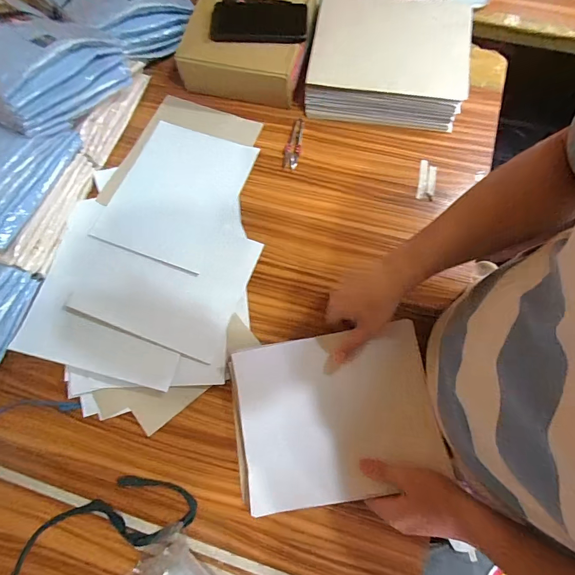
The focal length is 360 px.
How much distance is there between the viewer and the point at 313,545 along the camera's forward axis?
1.524 feet

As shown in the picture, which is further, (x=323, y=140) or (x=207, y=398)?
(x=323, y=140)

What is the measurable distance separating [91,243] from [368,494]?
549 millimetres

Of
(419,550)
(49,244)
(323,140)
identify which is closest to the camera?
(419,550)

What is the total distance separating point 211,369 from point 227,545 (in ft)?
0.743

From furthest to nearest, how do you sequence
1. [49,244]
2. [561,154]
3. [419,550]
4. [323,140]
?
[323,140]
[49,244]
[419,550]
[561,154]

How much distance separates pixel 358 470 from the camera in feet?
1.482

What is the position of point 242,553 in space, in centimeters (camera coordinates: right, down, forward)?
(-5.8, 34.6, 46.3)

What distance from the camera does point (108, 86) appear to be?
1.861ft

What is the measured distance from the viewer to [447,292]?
1.811ft

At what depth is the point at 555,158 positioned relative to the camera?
0.374m

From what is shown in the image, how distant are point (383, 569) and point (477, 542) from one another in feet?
0.466

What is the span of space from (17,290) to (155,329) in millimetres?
208

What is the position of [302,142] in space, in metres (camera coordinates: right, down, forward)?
(0.026, -0.259, 0.636)

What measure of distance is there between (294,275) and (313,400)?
0.194 m

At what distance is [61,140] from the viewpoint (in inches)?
21.08

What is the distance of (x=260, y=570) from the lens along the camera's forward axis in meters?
0.458

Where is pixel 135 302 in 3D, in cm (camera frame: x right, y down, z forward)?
(-23.5, 2.3, 55.1)

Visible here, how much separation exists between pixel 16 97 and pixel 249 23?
0.383 m

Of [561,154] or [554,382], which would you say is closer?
[554,382]

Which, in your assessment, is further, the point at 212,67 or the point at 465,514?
the point at 212,67

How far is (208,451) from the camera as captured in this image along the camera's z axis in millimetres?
502

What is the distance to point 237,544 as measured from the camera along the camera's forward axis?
466 mm
